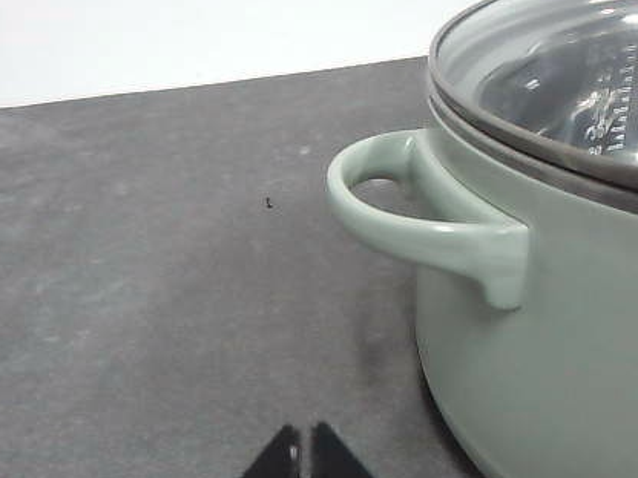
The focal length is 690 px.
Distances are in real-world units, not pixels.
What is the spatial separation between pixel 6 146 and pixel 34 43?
0.13m

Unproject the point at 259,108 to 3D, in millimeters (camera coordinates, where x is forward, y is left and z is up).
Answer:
(664, 56, 123)

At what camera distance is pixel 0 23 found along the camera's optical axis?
70.5 centimetres

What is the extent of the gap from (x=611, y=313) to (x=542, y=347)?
2.5 cm

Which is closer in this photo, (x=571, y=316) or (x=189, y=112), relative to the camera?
(x=571, y=316)

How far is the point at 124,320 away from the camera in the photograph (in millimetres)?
378

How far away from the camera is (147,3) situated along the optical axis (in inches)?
27.71

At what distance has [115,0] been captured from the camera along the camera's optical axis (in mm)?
701

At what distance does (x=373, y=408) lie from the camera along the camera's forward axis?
0.30 meters

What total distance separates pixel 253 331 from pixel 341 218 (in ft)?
0.56

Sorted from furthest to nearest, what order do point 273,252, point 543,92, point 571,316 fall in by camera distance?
point 273,252 > point 543,92 > point 571,316

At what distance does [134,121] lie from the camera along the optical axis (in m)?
0.67

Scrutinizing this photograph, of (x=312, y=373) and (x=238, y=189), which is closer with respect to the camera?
(x=312, y=373)

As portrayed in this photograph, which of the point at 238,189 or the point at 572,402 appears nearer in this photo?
the point at 572,402

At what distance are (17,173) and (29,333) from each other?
252mm

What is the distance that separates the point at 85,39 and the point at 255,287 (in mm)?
444

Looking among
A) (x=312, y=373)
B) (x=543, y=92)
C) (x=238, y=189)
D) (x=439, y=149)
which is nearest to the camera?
(x=439, y=149)

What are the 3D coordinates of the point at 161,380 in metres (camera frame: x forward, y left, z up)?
(0.331, 0.075, -0.068)

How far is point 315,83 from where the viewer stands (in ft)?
2.34

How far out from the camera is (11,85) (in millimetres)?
734

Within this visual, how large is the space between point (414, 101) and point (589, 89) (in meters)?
0.33

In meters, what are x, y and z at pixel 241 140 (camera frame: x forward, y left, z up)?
(0.599, 0.066, 0.084)

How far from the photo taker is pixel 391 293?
1.227ft
